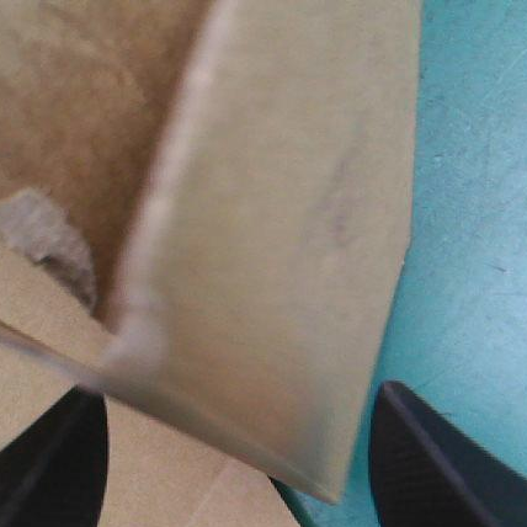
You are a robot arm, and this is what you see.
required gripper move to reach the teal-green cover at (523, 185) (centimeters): right: 10.9, up: 2.1, forward: 12.2
